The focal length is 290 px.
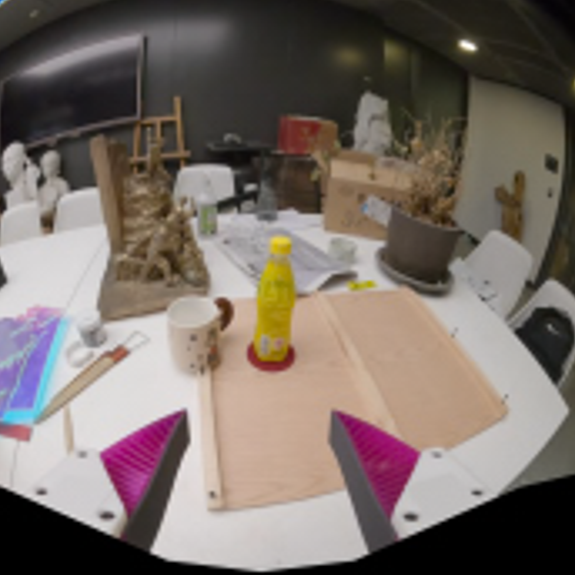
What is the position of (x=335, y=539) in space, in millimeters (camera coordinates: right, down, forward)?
(72, 314, 258)

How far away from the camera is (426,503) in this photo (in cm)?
6.7

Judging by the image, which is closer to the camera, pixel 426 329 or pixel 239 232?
pixel 426 329

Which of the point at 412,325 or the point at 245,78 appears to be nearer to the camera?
the point at 412,325

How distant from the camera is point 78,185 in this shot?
1.992 meters

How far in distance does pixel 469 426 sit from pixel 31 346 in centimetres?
87.2

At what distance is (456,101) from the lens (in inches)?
108.93

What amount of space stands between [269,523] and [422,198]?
827mm

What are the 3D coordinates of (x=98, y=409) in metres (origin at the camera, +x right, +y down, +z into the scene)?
(-0.308, 0.198, 0.375)

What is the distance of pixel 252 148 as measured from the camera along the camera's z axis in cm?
201.8

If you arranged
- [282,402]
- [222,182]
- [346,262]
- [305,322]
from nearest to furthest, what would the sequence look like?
1. [282,402]
2. [305,322]
3. [346,262]
4. [222,182]

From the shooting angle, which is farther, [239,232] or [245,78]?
[245,78]

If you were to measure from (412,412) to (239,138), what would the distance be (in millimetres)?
2094

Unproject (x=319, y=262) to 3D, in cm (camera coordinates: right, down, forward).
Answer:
(9.2, -7.3, 83.9)

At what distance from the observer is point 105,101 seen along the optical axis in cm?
165.3

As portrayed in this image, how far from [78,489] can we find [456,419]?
555mm

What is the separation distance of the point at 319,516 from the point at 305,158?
6.839 feet

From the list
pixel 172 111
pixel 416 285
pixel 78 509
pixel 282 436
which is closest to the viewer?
pixel 78 509

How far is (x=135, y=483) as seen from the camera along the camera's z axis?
0.077 metres

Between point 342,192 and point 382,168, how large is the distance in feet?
0.656

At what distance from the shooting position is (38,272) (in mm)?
709

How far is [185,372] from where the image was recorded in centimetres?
47.4

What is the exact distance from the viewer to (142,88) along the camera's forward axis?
69.90 inches
